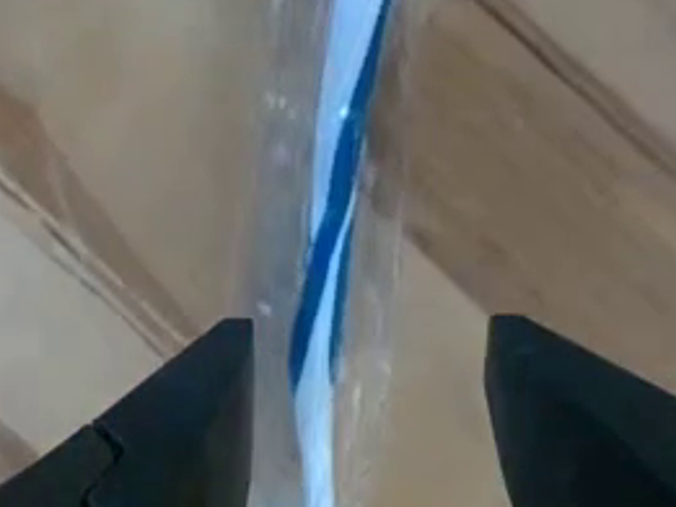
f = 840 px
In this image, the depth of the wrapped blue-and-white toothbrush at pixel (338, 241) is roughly 0.137 m.
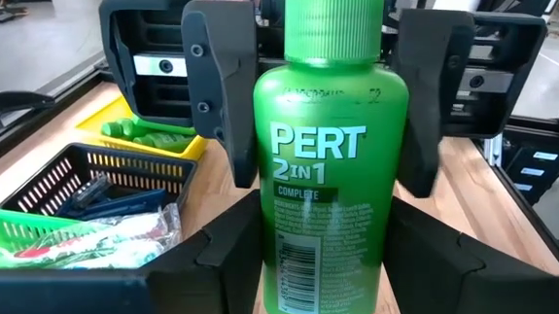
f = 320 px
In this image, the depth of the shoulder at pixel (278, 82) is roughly 0.078 m.
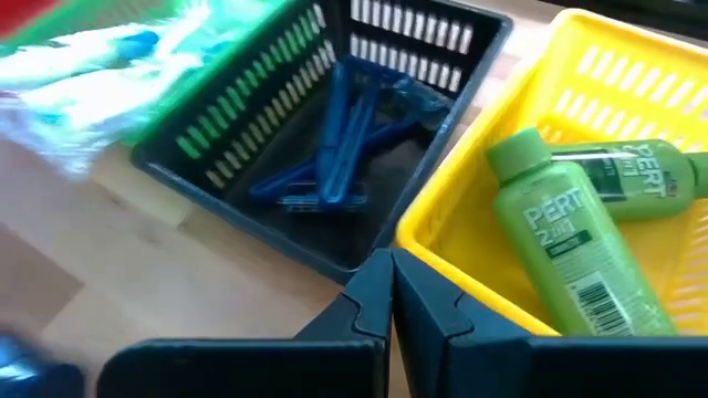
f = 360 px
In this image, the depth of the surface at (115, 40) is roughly 0.187 m.
